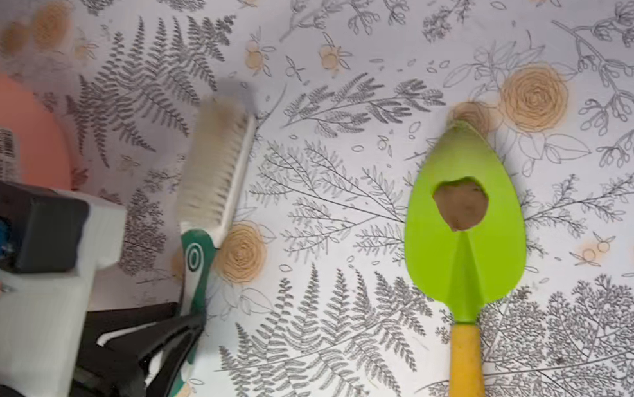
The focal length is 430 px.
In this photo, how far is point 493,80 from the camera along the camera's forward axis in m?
0.263

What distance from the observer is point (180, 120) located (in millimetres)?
340

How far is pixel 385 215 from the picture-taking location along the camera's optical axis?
277 millimetres

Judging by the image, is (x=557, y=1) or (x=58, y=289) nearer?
(x=58, y=289)

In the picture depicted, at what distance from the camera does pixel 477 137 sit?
0.246 m

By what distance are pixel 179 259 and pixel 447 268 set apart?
0.192 m

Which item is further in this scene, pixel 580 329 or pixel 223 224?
pixel 223 224

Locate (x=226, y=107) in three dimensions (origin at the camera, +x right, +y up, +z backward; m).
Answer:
(-0.061, 0.059, -0.316)

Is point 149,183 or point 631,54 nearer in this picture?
point 631,54

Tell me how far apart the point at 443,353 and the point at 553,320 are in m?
0.067

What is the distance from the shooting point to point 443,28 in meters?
0.278

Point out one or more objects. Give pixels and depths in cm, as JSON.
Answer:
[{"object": "white-bristled brush", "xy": [215, 172], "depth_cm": 30.9}]

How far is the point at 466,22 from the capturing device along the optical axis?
0.273 metres

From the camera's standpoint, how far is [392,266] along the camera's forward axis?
0.272 m

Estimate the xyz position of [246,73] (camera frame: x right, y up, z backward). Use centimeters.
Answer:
(-4.8, 8.4, -32.5)

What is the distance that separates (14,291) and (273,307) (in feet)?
0.473

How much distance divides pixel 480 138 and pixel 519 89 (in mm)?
43

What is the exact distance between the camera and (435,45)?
0.279 metres
